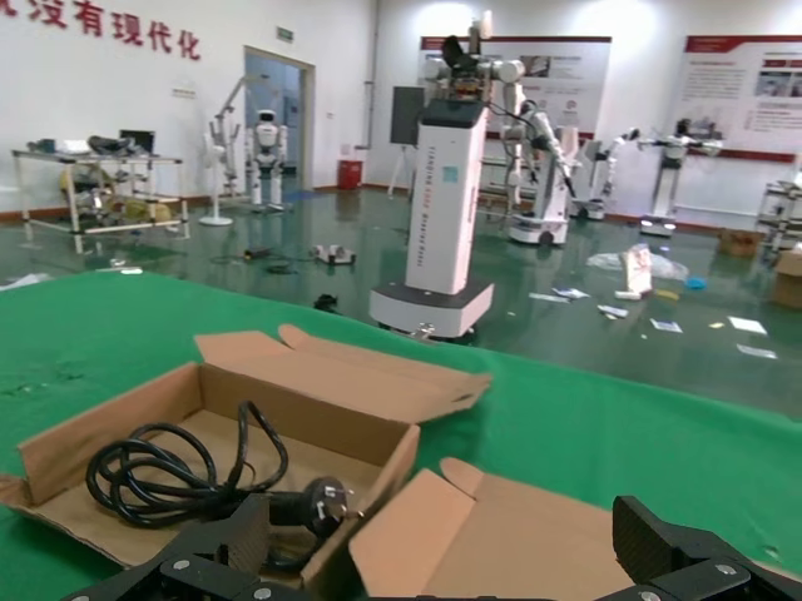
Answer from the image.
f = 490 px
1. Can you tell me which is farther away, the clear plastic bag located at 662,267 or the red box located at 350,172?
red box
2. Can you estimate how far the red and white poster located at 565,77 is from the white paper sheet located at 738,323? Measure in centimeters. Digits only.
420.9
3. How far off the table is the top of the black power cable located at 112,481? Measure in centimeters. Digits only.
4.0
